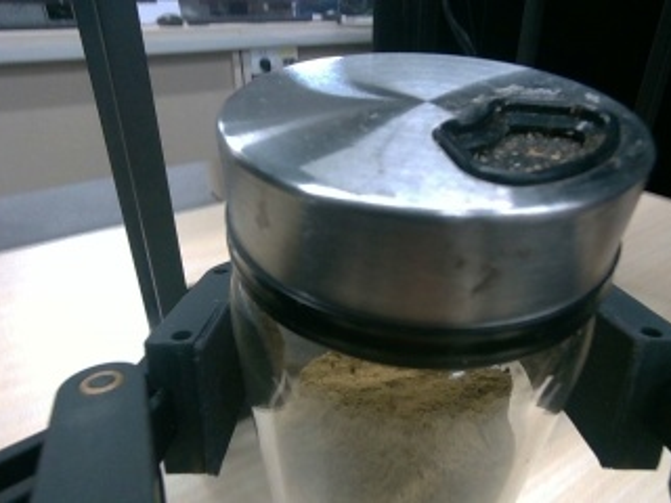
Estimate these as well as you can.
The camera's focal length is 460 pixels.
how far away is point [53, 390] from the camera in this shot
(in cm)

about 22.8cm

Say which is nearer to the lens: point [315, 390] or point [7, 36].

point [315, 390]

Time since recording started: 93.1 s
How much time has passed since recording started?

93.1 s

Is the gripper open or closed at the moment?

Partly open, around the jar

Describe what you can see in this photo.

A clear jar with a shiny metal lid fills the middle of the view, with brownish powder inside and a dark-rimmed opening in the lid. Black gripper parts sit on either side of it. Behind are a dark upright bar, a beige panel and a blurry counter.

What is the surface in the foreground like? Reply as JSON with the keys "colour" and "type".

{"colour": "light beige", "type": "tabletop"}

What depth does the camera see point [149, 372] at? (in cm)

about 7.4cm

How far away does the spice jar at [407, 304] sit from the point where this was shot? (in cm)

about 5.3cm

